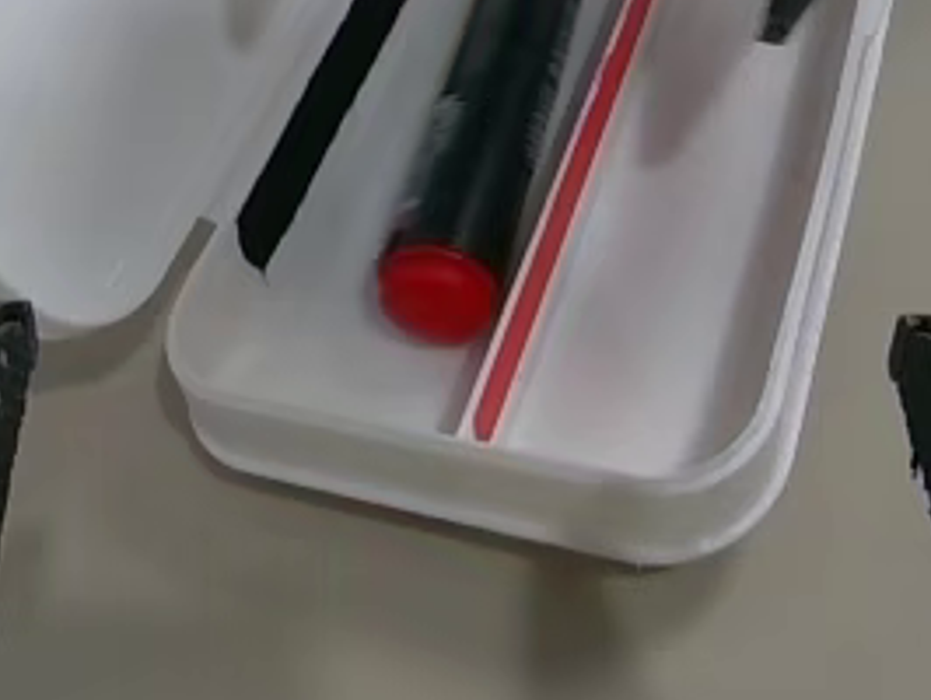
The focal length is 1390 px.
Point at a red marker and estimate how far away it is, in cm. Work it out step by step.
Pixel: (502, 71)
Opposite edges: (452, 64), (557, 92)
Size in pixels = √((557 − 452)² + (92 − 64)²) = 109 px
Physical size ≈ 1.8 cm
Depth = focal length × physical size / size in pixels = 1390 × 1.8 / 109 = 23.0 cm
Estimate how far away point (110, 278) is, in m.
0.20
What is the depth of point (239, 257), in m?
0.21
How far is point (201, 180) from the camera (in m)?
0.22
